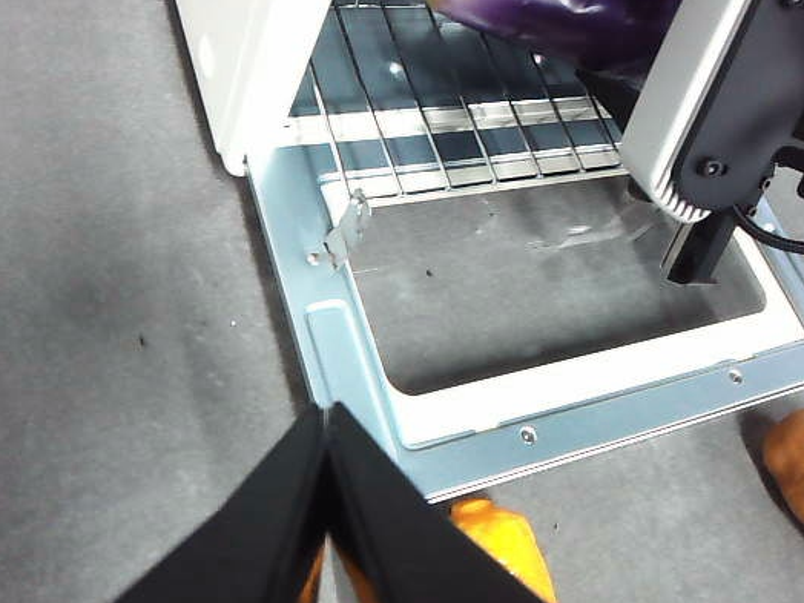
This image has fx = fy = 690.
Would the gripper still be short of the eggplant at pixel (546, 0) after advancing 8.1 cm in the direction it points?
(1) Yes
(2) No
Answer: (1)
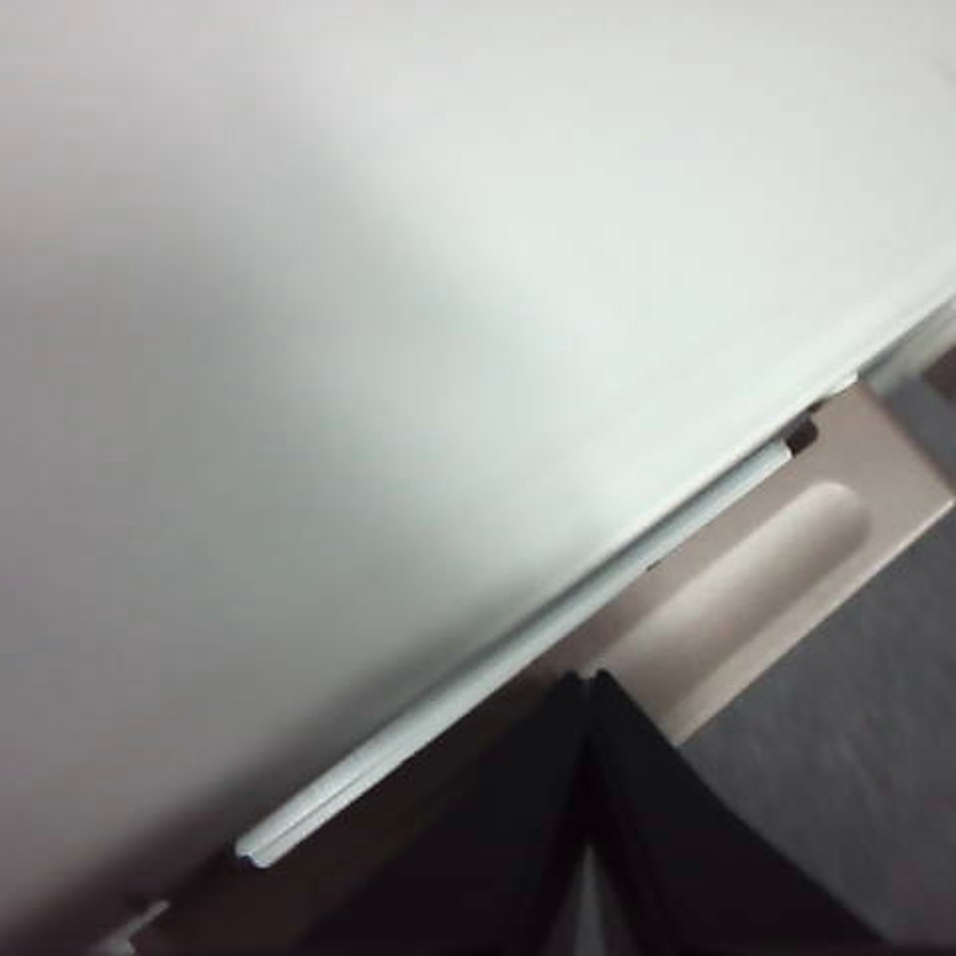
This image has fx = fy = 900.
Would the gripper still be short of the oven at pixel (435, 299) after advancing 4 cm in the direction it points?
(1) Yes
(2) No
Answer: (2)
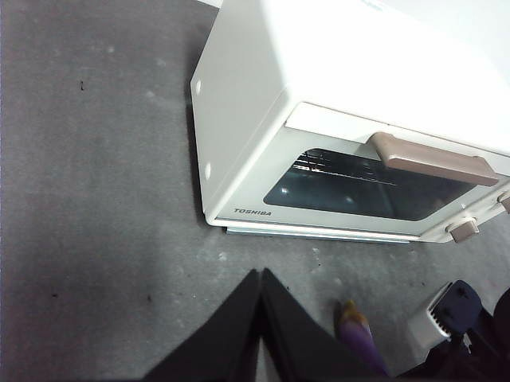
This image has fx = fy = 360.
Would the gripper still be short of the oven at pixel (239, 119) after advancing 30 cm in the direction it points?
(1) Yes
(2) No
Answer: (2)
